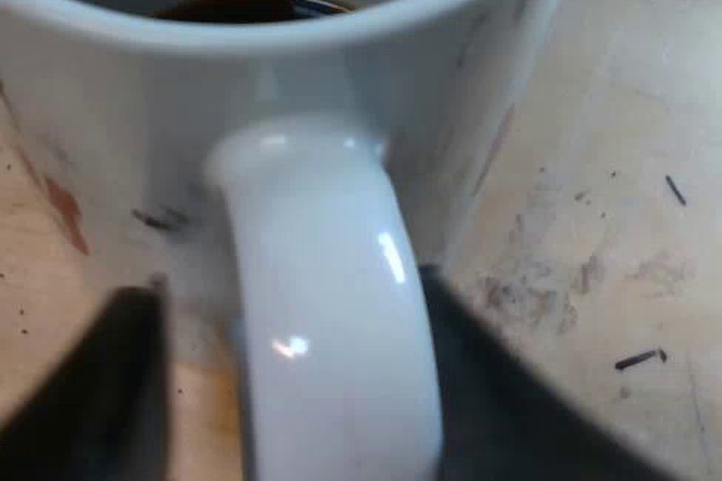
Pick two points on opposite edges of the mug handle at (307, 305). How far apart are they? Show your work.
Real size ≈ 1.7 cm
Edges: (243, 314), (422, 291)
Size in the image = √((422 − 243)² + (314 − 291)²) = 180 px
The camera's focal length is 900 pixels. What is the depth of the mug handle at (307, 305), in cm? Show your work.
Distance from the camera = focal length × real size / size in the image = 900 × 1.7 / 180 = 8.5 cm
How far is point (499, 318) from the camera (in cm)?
16.9
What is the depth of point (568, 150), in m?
0.188
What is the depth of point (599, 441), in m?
0.070
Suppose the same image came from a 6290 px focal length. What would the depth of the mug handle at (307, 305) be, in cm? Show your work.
Distance from the camera = focal length × real size / size in the image = 6290 × 1.7 / 180 = 59.4 cm
